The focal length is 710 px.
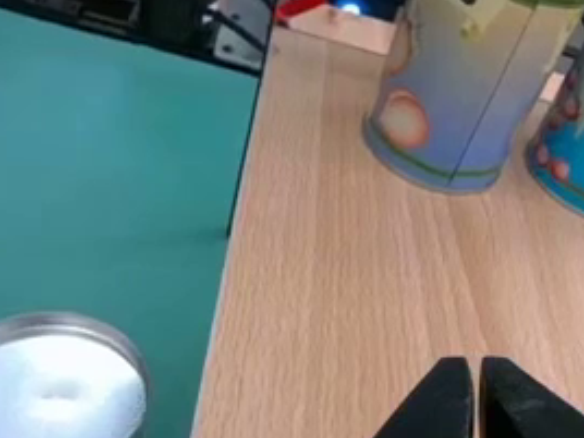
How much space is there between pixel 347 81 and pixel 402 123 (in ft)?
0.212

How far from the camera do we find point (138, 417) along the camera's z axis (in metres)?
0.255

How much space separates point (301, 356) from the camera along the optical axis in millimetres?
224

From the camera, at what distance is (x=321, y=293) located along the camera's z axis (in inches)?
9.68

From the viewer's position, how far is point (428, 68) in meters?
0.277

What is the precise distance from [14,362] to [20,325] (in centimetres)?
1.5

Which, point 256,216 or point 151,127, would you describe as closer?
point 256,216

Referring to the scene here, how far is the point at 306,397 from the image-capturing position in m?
0.213

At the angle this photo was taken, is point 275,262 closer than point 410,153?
Yes

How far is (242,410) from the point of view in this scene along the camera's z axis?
0.206m

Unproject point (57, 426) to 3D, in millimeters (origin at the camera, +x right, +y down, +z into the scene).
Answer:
(-77, 70, 250)

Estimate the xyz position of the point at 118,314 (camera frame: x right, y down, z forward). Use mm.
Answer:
(-92, 53, 405)

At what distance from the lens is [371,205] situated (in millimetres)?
286

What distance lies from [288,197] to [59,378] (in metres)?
0.104

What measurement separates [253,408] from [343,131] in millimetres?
150

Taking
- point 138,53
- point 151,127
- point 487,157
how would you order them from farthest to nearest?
point 138,53 > point 151,127 > point 487,157

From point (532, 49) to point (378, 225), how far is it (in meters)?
0.087

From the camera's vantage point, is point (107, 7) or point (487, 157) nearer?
point (487, 157)

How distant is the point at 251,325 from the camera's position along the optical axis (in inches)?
9.04

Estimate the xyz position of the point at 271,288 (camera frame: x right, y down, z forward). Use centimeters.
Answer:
(-0.6, 2.4, 24.3)

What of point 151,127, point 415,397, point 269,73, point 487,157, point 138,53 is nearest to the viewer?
point 415,397

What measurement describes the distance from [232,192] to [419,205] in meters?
0.226

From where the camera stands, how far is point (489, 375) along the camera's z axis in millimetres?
93
